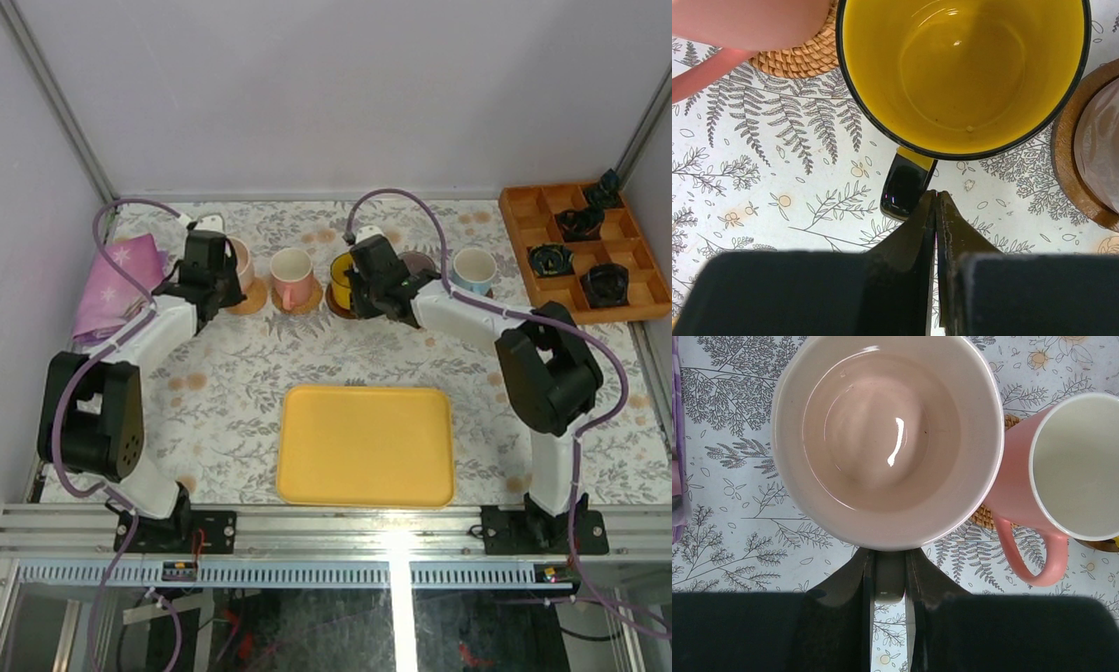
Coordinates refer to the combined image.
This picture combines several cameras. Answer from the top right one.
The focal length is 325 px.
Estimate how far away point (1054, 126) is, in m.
0.199
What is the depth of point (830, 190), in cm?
21.8
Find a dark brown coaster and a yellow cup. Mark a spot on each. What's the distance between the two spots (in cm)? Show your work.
Dark brown coaster: at (1073, 172), depth ≈ 19.5 cm
Yellow cup: at (962, 47), depth ≈ 19.1 cm
Difference across the image ≈ 10.0 cm
Depth difference = 19.5 - 19.1 = 0.4 cm
Distance = sqrt(difference across the image^2 + depth difference^2) = sqrt(10.0^2 + 0.4^2) = 10.0 cm
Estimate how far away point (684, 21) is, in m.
0.116
